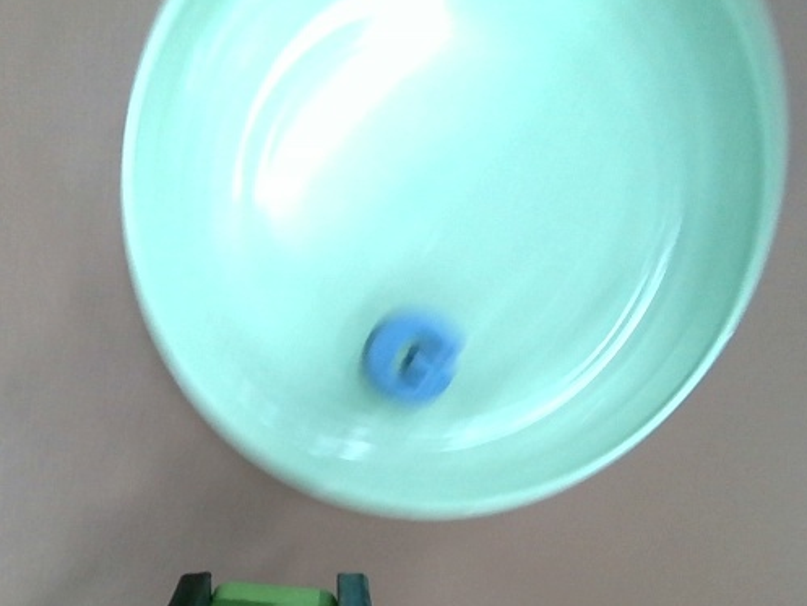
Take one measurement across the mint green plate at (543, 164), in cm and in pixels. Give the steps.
True size ≈ 19.5 cm
Edges: (129, 252), (765, 252)
Size in the image = 765 - 129 = 636 px
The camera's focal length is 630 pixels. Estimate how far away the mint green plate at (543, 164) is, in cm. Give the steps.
Depth = focal length * true size / size in the image = 630 * 19.5 / 636 = 19.3 cm
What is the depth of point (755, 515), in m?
0.245
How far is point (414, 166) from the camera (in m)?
0.205
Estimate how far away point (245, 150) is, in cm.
19.8
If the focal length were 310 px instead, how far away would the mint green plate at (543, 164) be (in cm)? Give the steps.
Depth = focal length * true size / size in the image = 310 * 19.5 / 636 = 9.5 cm
